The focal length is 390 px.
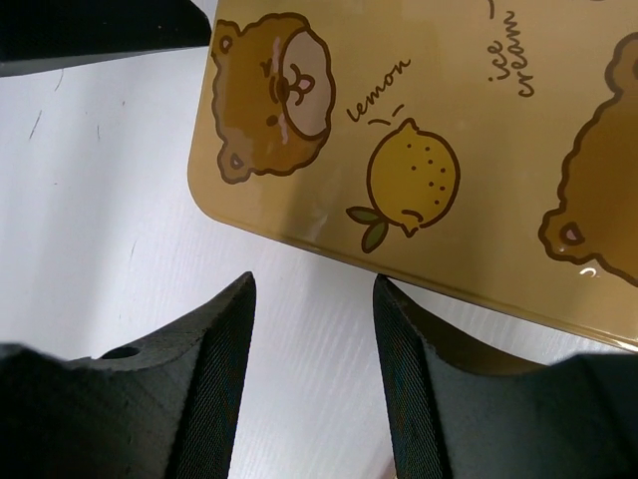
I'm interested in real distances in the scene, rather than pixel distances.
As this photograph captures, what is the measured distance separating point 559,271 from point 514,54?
2.43 inches

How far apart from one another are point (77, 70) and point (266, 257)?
0.188m

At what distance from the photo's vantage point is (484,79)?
111 millimetres

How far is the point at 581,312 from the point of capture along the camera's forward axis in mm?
105

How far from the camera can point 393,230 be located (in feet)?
0.406

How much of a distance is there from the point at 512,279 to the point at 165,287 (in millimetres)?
198

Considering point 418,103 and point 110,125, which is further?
point 110,125

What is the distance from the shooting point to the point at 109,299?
0.258 m

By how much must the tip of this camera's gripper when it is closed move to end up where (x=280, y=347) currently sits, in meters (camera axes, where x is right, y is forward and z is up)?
(-0.019, 0.062, -0.041)

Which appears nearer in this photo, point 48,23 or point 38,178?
point 48,23

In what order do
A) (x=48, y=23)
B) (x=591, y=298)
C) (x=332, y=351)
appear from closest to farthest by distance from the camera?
1. (x=591, y=298)
2. (x=48, y=23)
3. (x=332, y=351)

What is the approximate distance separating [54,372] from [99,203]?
9.77 inches

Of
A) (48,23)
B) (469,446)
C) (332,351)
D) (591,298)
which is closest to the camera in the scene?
(469,446)

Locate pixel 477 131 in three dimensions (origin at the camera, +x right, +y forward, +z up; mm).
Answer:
(45, 113, 31)

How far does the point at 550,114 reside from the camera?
106mm

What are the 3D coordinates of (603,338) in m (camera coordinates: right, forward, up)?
(0.077, 0.105, -0.027)

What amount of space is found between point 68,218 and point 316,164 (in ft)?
0.729

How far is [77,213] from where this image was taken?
266 millimetres

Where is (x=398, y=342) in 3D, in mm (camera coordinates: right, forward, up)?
(23, 113, -30)

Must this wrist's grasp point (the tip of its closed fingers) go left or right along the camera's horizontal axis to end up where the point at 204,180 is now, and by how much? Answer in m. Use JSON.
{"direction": "left", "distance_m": 0.042}

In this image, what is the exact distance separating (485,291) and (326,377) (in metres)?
0.113

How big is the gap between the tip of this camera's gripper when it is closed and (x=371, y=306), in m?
0.052

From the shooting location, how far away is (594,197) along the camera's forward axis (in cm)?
10.3

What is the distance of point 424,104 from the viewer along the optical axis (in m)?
0.118

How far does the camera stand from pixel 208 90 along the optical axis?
147 millimetres

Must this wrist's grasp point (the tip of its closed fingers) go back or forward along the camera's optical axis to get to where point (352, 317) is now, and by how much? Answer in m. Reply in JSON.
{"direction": "forward", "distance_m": 0.045}

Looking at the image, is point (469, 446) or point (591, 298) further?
point (591, 298)
